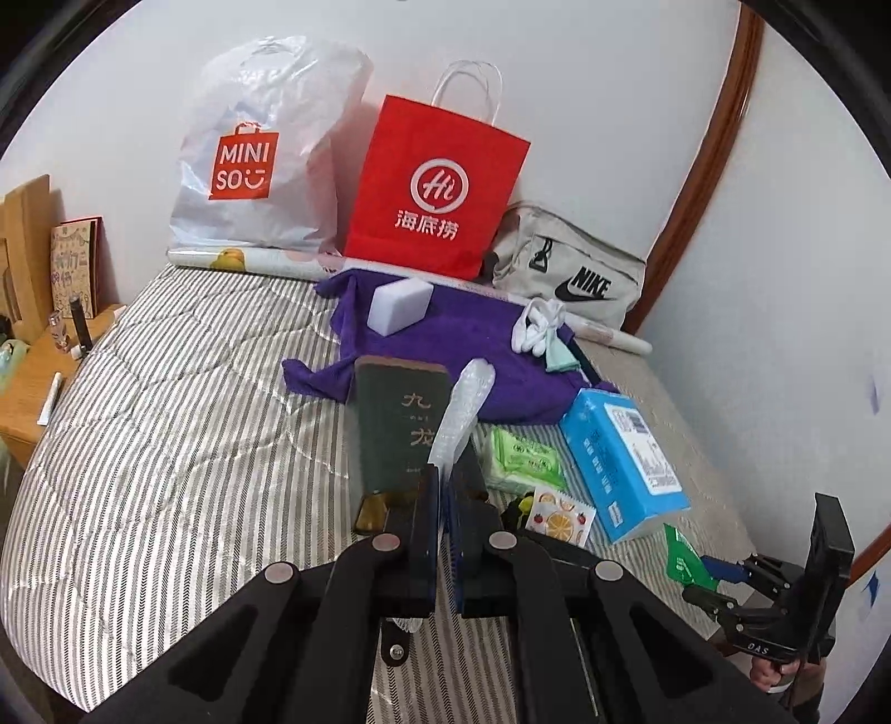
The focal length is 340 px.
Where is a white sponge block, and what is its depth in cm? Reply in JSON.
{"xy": [400, 302], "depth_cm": 36.5}
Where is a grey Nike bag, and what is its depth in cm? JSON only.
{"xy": [546, 257], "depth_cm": 53.4}
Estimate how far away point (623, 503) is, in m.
0.264
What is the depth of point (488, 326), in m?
0.479
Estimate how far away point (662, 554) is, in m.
0.280
